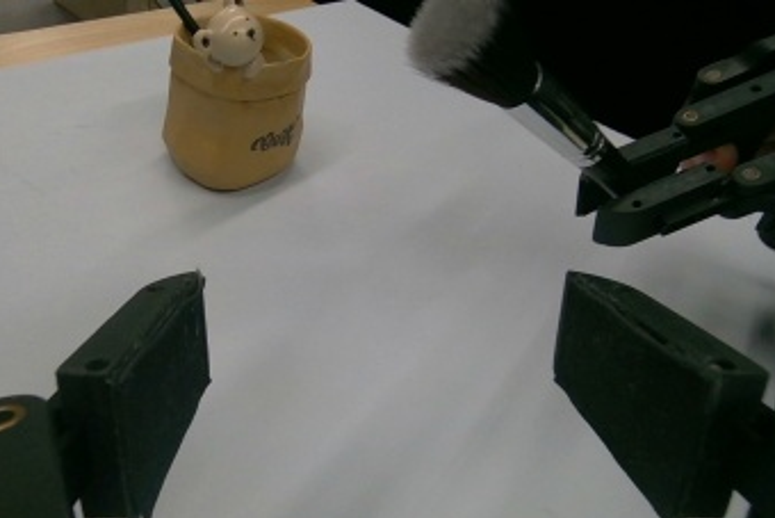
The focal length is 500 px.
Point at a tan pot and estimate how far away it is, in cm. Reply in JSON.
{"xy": [235, 115], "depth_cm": 26.4}
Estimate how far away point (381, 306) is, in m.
0.26
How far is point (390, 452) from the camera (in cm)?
20.5
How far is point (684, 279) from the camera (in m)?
0.32
